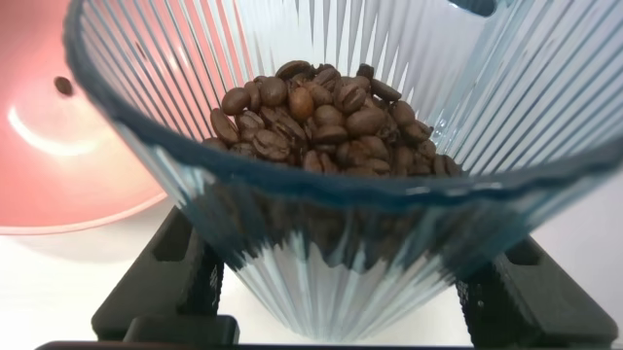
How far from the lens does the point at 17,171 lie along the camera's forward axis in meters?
0.154

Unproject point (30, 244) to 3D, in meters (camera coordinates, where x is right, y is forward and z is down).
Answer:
(-0.148, 0.166, 0.035)

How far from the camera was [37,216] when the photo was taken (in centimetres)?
13.7

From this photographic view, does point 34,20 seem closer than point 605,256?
Yes

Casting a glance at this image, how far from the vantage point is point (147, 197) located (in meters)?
0.142

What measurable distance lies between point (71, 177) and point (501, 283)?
20.1 cm

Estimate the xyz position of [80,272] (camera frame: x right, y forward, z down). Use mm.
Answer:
(-129, 176, 53)

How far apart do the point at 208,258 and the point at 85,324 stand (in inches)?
5.89

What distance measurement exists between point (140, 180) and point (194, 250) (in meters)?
0.120

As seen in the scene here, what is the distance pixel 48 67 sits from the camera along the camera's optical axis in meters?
0.177

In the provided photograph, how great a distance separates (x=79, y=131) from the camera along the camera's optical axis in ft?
0.598

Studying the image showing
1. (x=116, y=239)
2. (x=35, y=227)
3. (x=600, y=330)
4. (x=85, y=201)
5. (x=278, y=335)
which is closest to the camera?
(x=600, y=330)

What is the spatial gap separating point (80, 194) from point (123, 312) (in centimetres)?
13.2

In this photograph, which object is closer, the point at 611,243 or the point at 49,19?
the point at 49,19

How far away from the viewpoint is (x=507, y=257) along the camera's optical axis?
7.4 centimetres

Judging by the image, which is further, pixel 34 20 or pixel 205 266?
pixel 34 20

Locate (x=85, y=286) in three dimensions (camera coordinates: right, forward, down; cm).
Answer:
(-12.6, 17.6, 6.1)

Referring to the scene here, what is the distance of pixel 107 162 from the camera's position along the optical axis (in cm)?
18.1

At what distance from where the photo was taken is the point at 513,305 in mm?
66

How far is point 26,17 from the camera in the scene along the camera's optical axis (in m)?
0.167

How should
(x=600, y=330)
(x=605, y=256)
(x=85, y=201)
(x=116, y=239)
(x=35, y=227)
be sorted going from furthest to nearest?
(x=605, y=256) > (x=116, y=239) > (x=85, y=201) > (x=35, y=227) > (x=600, y=330)

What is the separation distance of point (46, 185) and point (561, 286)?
0.210 metres

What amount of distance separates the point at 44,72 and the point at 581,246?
54.6cm
